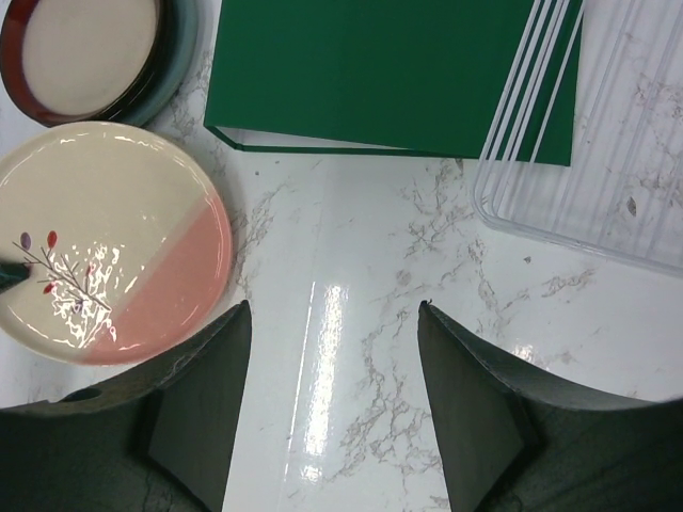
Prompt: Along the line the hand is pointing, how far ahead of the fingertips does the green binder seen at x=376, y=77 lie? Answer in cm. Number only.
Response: 23

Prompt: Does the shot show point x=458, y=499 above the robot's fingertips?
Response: no

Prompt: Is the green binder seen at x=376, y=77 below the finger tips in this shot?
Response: no

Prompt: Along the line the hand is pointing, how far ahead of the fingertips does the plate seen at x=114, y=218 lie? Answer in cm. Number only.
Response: 19

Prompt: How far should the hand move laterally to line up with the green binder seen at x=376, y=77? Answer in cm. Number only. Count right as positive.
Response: 3

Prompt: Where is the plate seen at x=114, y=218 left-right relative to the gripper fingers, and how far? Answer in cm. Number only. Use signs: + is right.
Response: -20

